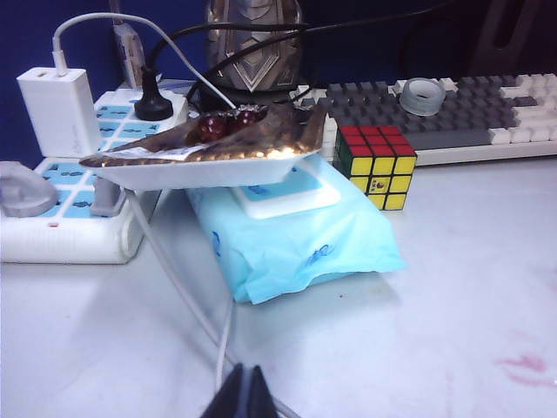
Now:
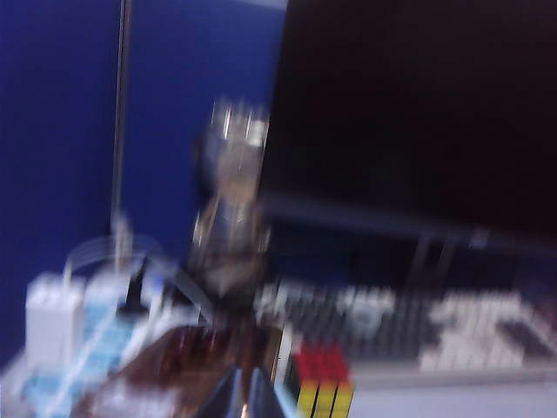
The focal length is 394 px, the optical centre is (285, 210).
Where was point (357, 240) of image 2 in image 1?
[409, 20]
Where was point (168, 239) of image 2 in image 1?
[182, 42]
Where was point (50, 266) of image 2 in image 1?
[46, 57]
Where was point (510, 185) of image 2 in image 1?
out of view
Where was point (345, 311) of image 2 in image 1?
[398, 91]
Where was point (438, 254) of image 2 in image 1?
[513, 21]
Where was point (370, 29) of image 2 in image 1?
out of view
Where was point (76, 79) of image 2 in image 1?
out of view
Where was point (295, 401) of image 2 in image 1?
[348, 174]
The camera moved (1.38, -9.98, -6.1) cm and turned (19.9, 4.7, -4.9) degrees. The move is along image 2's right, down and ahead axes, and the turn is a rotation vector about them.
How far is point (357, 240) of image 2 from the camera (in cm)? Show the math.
In image 1: (409, 20)
Lens distortion: small
Corrected for the turn = (409, 20) rotated by (-19.9, -4.7, 4.9) degrees = (373, 180)
Shift in y = 180 − 240 = -60 px
Pixels from centre = 180 − 210 = -30 px
Depth = (focal length × move down − pixels from centre × move ahead) / shift = (394 × (-9.98) − (-30) × (-6.1)) / (-60) = (-3932.12 − 183) / (-60) = -4115.12 / (-60) = 68.6 cm
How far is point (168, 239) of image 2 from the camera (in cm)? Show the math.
In image 1: (182, 42)
Lens distortion: small
Corrected for the turn = (182, 42) rotated by (-19.9, -4.7, 4.9) degrees = (165, 177)
Shift in y = 177 − 239 = -62 px
Pixels from centre = 177 − 210 = -33 px
Depth = (focal length × move down − pixels from centre × move ahead) / shift = (394 × (-9.98) − (-33) × (-6.1)) / (-62) = (-3932.12 − 201.3) / (-62) = -4133.42 / (-62) = 66.7 cm
